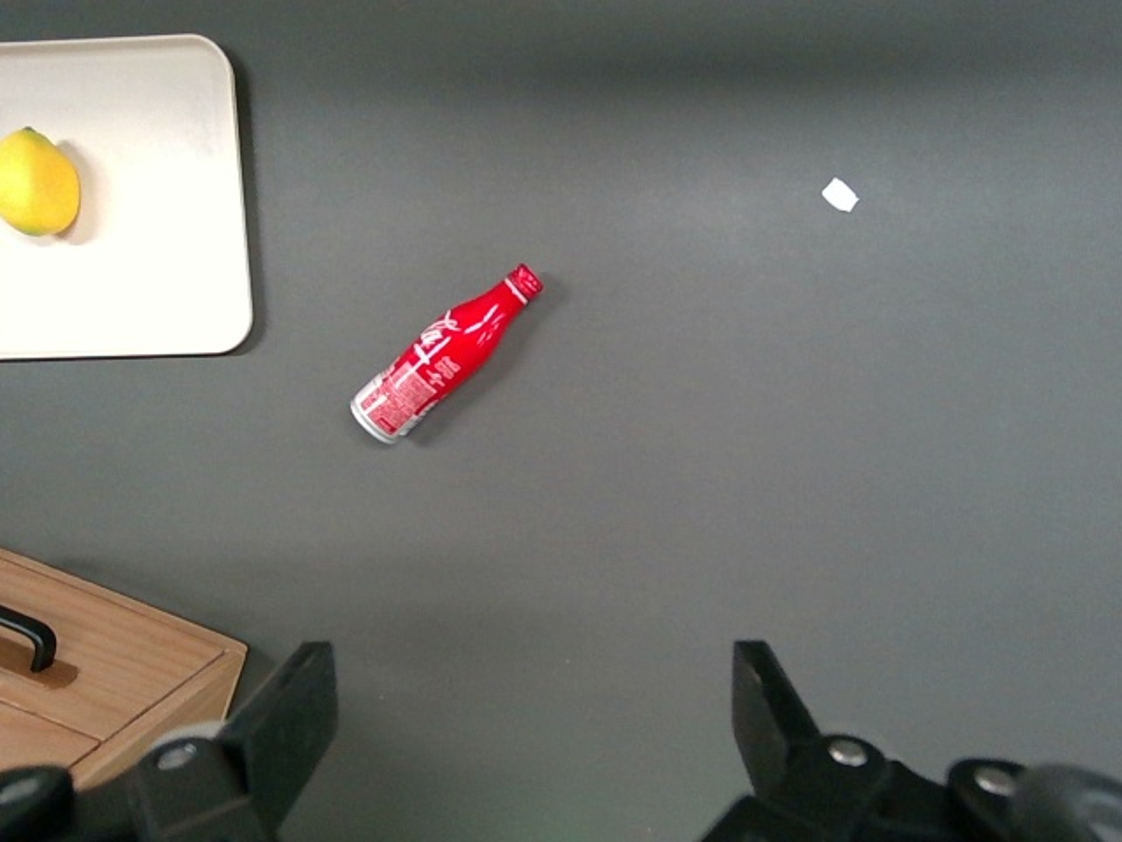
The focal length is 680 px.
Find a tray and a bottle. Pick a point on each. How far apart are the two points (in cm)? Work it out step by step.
Tray: pixel (146, 279), depth ≈ 59.4 cm
Bottle: pixel (458, 342), depth ≈ 54.6 cm
Offset in the image plane ≈ 29.2 cm
Depth offset = 59.4 - 54.6 = 4.8 cm
Distance = √(offset in the image plane² + depth offset²) = √(29.2² + 4.8²) = 29.6 cm
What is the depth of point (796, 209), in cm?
57.0
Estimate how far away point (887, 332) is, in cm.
57.6
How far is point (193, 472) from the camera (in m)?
0.61
